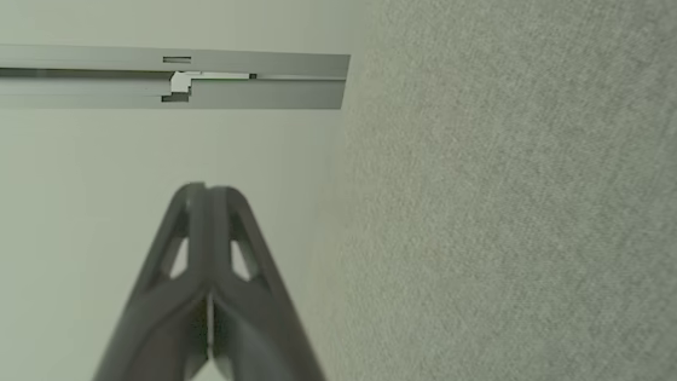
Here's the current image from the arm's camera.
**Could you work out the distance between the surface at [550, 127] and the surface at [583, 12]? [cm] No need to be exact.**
Approx. 4 cm

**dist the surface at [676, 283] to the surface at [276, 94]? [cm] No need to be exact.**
Approx. 49 cm

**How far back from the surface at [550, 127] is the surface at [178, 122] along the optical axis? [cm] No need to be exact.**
Approx. 38 cm

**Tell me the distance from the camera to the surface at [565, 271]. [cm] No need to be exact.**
Approx. 21 cm

